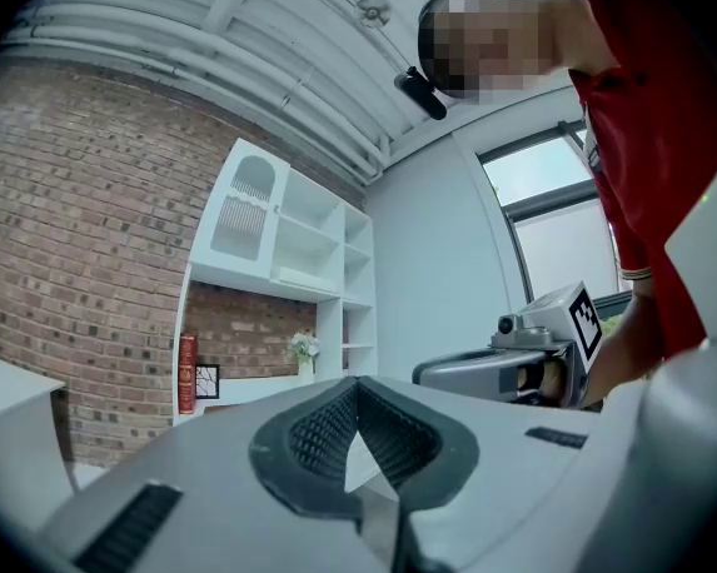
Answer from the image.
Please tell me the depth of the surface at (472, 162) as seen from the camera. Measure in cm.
About 124.8 cm.

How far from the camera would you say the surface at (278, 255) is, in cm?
Around 99.9 cm.

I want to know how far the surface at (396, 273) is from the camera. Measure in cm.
149.8 cm from the camera.

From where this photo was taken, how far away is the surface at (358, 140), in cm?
That's 131.3 cm.

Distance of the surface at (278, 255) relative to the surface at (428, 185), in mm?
About 1346 mm, straight-line.

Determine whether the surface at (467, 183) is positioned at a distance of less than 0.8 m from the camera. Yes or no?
No.

